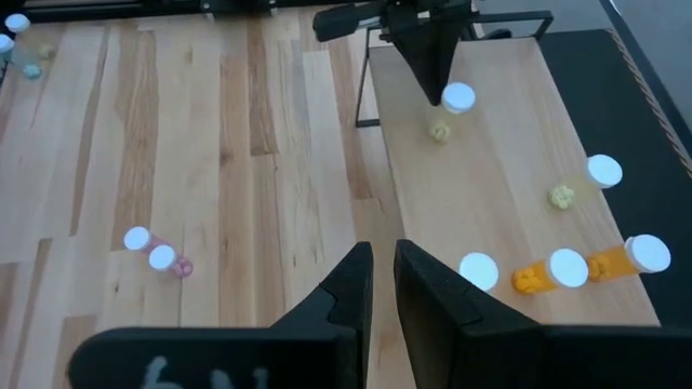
Distance from the spot at x=535, y=24 to the spot at x=120, y=163 (cm)? No need to be exact.
=> 56
Compare the depth of the spot at x=450, y=49 and the spot at x=213, y=202. Which is farther?
=> spot at x=213, y=202
I want to know how far the spot at x=656, y=260 is from the camera. In cm, please. No need to be exact.
=> 24
please estimate depth for the spot at x=231, y=227
In cm, please. No need to be exact.
=> 45
Where along the depth axis is the spot at x=111, y=101, counting from the camera (cm)? No need to be exact.
=> 52
